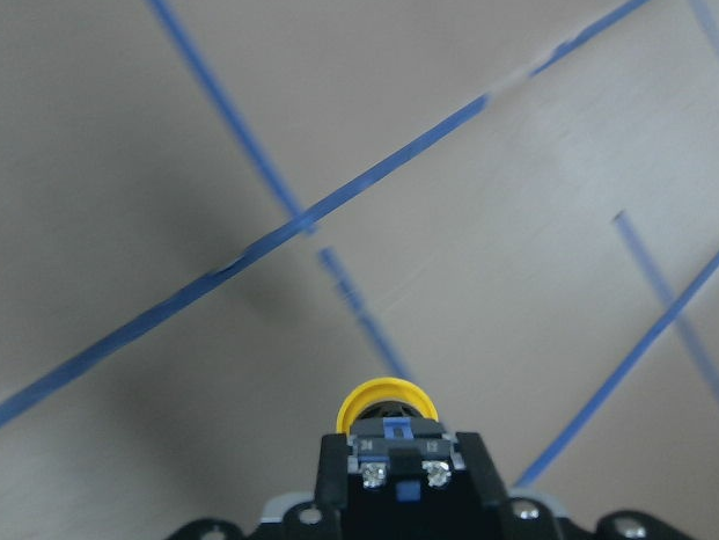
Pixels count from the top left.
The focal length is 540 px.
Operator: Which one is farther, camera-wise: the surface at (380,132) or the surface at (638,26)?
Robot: The surface at (638,26).
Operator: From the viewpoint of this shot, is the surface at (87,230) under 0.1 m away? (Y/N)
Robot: N.
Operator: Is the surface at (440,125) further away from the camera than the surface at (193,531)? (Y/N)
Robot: Y.
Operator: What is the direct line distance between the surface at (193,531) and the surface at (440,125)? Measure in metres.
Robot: 0.381 m.
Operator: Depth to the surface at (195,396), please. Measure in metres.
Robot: 0.317 m.
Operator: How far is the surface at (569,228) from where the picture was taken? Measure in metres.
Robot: 0.476 m.
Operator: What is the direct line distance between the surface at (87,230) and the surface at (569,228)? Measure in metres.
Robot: 0.382 m.
